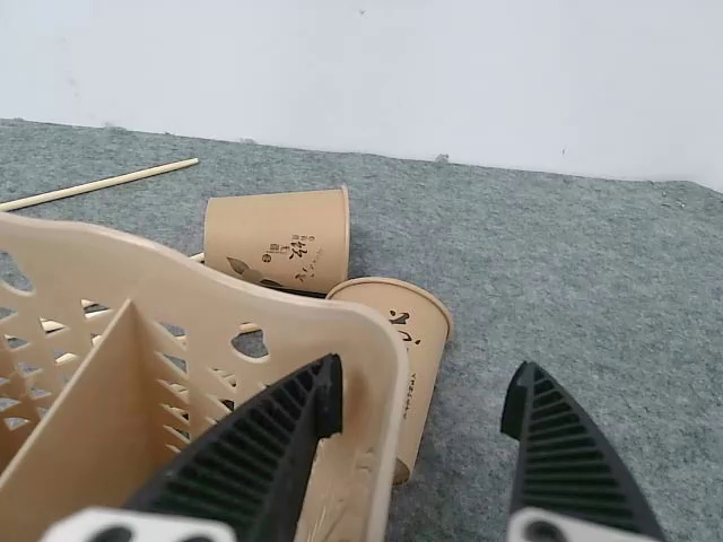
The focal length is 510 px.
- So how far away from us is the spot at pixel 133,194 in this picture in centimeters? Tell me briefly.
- Around 43.2cm.
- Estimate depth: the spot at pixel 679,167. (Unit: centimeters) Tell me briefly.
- Around 59.0cm.
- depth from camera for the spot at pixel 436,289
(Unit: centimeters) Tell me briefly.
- Maybe 37.1cm.
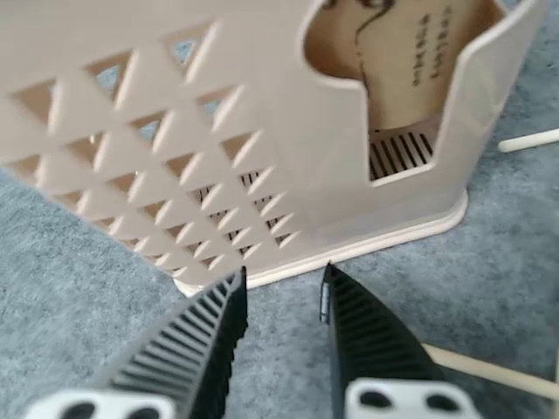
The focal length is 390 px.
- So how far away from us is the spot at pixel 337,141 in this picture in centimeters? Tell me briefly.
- Around 10.9cm.
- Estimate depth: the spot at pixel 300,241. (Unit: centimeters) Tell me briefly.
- Around 16.2cm.
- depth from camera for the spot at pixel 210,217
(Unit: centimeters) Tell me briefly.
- Maybe 13.1cm.
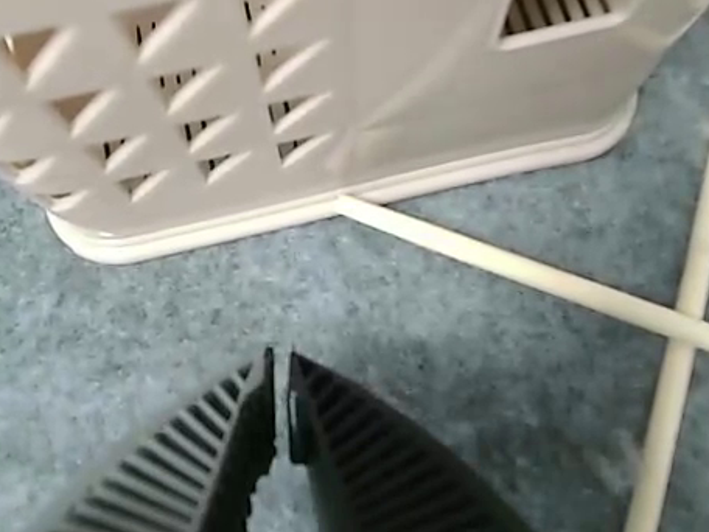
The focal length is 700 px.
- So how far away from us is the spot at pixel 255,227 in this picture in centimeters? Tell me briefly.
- Around 16.7cm.
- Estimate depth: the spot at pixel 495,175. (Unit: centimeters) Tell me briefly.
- Around 17.1cm.
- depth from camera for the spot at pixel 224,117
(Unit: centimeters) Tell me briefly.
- Maybe 12.6cm.
